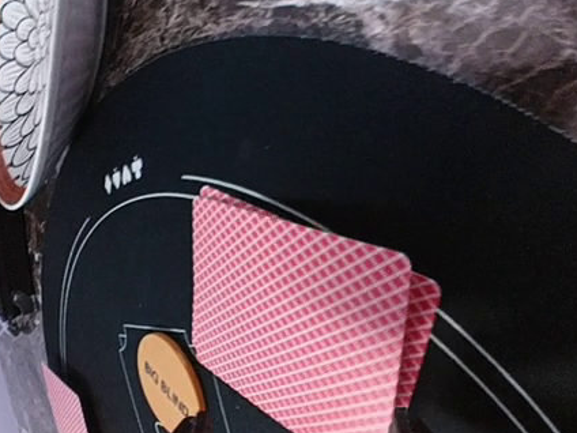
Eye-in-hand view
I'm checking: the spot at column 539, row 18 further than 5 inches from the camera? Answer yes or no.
No.
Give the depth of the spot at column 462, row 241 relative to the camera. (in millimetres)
Approximately 92 millimetres.
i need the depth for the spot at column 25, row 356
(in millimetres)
Approximately 446 millimetres.
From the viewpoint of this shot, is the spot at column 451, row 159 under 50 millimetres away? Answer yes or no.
No.
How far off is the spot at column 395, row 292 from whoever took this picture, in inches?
Approximately 4.1 inches.
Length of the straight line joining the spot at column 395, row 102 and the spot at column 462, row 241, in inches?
Approximately 1.3 inches.
